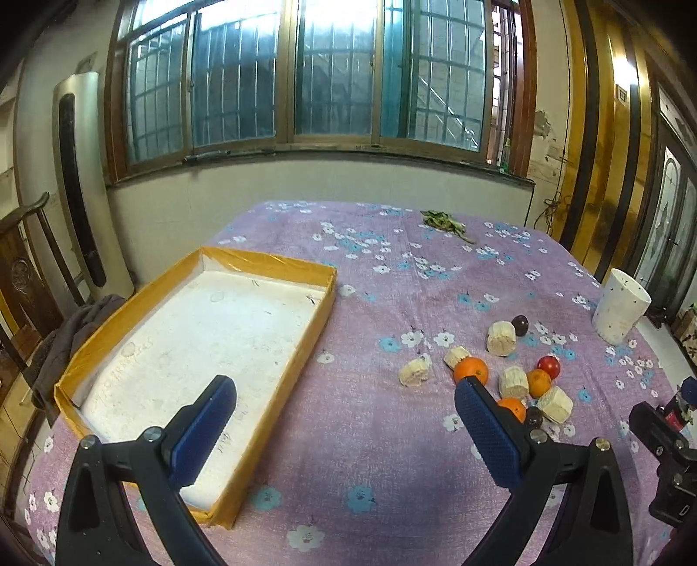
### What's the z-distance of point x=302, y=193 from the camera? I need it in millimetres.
Roughly 1291 millimetres from the viewpoint.

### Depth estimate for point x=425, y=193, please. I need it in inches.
48.9 inches from the camera.

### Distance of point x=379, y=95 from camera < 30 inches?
No.

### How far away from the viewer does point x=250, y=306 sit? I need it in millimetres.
That's 331 millimetres.

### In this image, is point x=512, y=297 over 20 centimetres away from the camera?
Yes.

